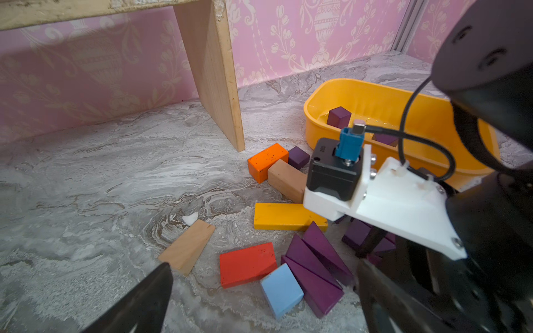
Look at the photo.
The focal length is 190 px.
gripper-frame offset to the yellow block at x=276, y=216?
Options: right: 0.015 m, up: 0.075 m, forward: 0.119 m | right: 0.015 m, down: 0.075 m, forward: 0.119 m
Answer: right: 0.015 m, down: 0.075 m, forward: 0.119 m
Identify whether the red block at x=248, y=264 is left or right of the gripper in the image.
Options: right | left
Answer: left
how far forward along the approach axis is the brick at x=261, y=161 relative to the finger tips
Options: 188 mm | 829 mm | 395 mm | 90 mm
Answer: 188 mm
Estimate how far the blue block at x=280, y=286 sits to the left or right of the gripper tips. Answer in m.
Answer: right: 0.014 m
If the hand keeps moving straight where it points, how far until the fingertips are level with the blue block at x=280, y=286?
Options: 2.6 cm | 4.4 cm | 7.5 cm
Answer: 4.4 cm
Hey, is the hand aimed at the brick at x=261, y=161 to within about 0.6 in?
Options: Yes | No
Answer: No
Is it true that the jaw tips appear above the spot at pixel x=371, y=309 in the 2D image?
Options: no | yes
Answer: yes
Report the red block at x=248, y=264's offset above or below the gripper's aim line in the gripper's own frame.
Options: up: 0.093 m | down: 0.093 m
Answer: down: 0.093 m
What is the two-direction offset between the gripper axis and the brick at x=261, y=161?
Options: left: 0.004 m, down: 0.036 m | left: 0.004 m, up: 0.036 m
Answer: left: 0.004 m, down: 0.036 m
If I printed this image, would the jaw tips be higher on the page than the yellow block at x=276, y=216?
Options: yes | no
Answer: no
